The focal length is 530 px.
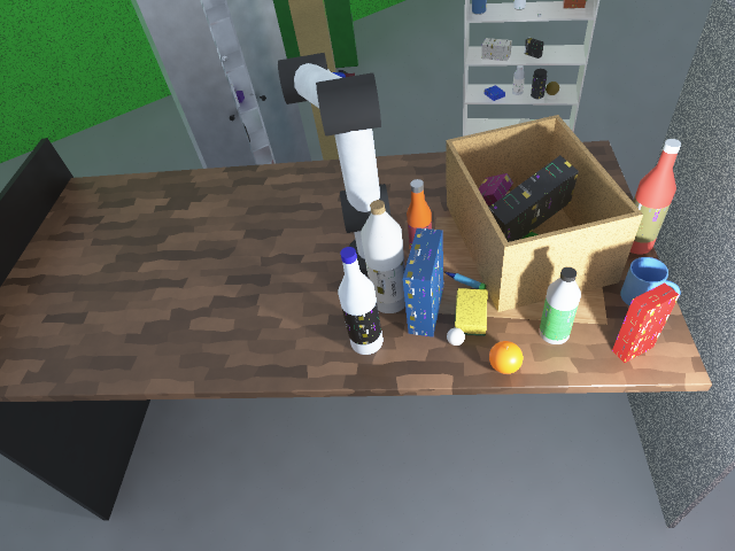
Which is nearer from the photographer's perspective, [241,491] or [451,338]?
[451,338]

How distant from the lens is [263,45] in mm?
2595

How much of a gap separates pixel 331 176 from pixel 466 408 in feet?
3.471

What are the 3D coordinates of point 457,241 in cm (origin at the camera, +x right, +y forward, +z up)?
(24.1, 142.6, 9.0)

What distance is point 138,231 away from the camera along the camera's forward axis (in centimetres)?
161.2

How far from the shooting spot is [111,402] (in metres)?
2.020

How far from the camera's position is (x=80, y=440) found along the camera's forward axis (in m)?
1.836

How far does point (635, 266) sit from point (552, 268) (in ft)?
0.670

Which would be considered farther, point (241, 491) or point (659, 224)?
point (241, 491)

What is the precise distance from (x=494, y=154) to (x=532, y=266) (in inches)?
15.48

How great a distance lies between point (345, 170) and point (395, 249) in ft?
0.662

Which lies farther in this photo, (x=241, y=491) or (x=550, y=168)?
(x=241, y=491)

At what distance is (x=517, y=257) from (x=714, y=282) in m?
0.633

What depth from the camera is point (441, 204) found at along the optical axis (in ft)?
5.016

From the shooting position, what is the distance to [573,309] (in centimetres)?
109.4

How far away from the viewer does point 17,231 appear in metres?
1.595

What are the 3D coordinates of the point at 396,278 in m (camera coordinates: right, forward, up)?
(0.066, 1.208, -0.006)

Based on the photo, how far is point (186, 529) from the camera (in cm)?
191.5

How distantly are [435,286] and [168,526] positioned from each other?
145.1cm

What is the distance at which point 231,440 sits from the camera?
212.4 centimetres

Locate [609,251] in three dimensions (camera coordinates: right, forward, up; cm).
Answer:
(53.3, 117.9, 5.2)
